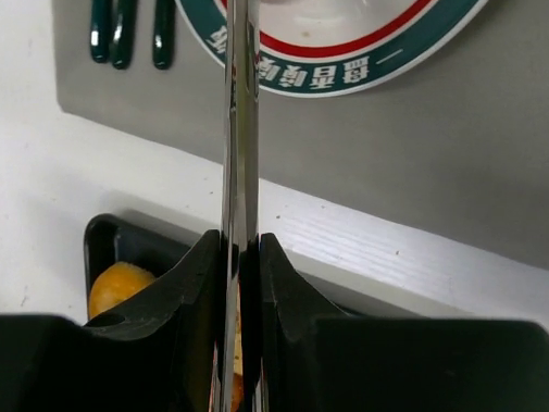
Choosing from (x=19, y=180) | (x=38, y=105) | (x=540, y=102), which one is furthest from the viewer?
(x=19, y=180)

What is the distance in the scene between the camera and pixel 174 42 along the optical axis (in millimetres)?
289

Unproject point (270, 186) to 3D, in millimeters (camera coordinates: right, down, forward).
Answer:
(-3, -14, 291)

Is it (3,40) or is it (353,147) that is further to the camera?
(3,40)

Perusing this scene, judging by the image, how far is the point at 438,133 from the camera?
0.22 meters

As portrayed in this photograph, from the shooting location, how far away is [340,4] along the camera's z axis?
22.3 centimetres

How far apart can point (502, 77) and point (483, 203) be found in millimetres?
61

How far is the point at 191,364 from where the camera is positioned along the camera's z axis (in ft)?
0.25

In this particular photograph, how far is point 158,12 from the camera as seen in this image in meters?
0.28

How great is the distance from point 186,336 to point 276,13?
0.22m

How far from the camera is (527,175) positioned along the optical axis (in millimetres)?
203

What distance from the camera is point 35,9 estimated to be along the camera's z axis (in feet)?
1.21

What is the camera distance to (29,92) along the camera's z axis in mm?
403

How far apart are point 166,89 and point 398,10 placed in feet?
0.55

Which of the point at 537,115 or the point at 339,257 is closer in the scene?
the point at 537,115

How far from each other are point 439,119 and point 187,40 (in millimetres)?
171

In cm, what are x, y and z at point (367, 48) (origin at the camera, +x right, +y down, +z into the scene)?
(4.7, -8.0, 21.5)

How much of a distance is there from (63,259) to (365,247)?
338 millimetres

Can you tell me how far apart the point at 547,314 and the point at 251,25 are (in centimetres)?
20.9

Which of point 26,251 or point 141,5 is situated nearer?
point 141,5

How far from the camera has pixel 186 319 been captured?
76 mm

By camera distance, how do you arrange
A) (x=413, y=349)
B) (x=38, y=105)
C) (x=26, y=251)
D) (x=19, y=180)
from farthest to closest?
(x=26, y=251) > (x=19, y=180) > (x=38, y=105) > (x=413, y=349)

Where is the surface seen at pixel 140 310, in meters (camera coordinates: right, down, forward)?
(-0.025, 0.020, 0.080)
